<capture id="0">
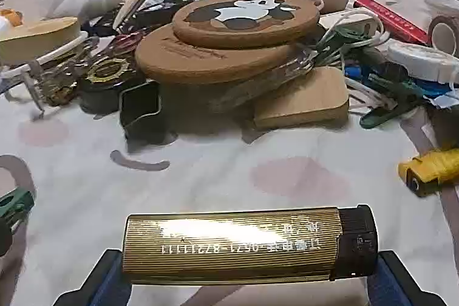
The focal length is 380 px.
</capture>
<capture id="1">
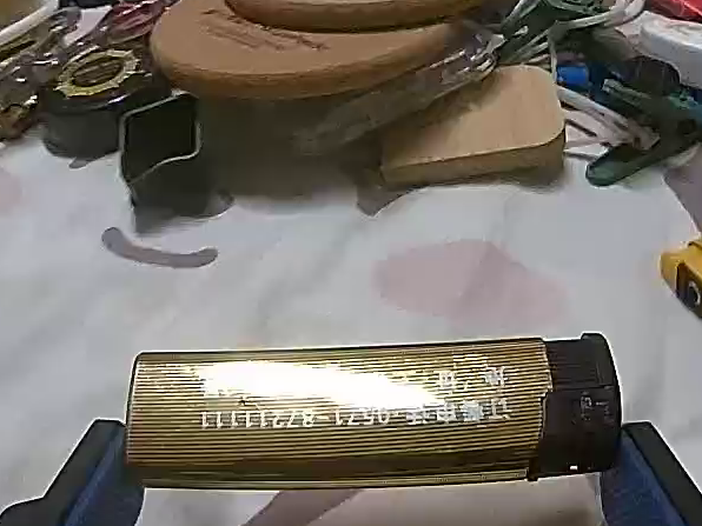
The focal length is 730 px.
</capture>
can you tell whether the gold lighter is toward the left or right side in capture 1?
right

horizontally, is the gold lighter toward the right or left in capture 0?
right

